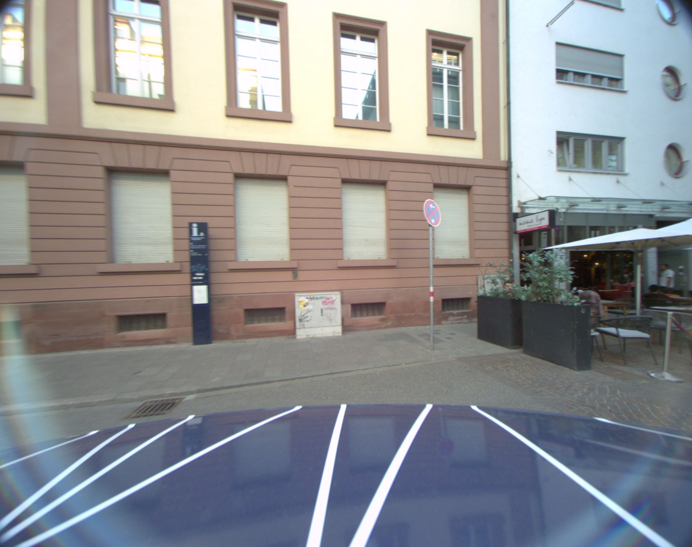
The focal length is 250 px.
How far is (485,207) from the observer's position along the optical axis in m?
7.65

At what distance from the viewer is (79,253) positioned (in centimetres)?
545

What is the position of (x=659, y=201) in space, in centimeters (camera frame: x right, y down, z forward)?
(1122, -256, 920)

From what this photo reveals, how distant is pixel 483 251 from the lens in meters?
7.58

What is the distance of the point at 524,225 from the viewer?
7.56m

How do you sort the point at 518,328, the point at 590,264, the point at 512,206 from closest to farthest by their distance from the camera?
1. the point at 518,328
2. the point at 512,206
3. the point at 590,264

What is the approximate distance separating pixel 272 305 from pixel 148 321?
2828 mm

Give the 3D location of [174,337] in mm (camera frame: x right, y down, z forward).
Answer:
(-3965, 1479, 5793)

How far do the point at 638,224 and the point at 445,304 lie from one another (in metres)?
7.88

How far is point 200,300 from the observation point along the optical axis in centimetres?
572

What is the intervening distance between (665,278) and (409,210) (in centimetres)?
1084

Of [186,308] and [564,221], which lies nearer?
[186,308]

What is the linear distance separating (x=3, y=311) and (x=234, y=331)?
15.0ft

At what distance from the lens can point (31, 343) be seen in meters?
5.22

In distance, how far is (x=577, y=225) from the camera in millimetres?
8412

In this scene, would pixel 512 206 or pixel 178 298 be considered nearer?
pixel 178 298

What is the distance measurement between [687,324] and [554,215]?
4.69 meters

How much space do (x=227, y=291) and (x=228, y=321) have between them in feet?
2.39

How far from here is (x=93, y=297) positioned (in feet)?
18.1

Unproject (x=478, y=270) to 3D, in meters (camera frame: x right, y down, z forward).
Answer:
(3.96, -0.10, 7.57)

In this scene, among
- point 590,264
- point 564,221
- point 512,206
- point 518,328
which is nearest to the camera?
point 518,328

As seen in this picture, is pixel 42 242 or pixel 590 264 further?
pixel 590 264

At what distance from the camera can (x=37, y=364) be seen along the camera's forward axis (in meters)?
5.12
